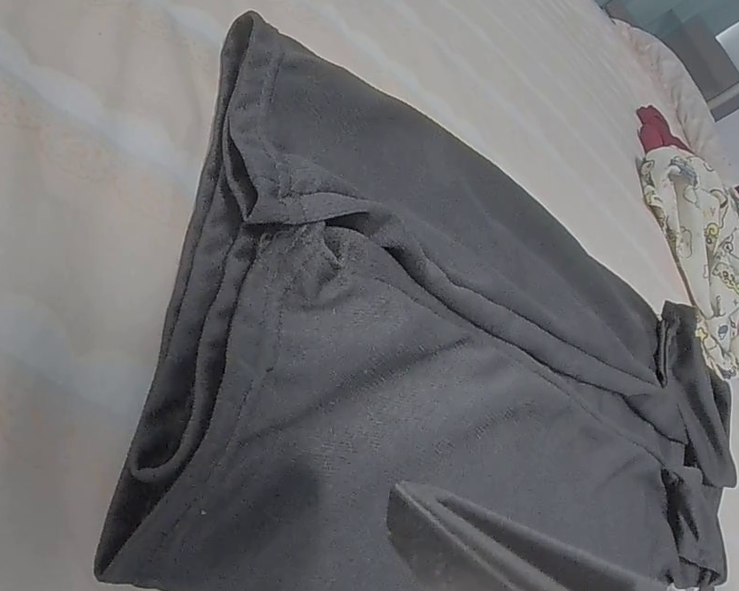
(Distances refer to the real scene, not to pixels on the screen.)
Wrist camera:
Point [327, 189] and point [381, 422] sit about 3.2 inches from each other.
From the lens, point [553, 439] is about 9.5 inches away.
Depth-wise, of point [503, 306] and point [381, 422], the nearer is point [381, 422].
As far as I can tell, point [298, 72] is 7.2 inches from the camera.
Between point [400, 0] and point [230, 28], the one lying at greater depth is point [400, 0].
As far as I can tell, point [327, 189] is 6.6 inches from the camera.
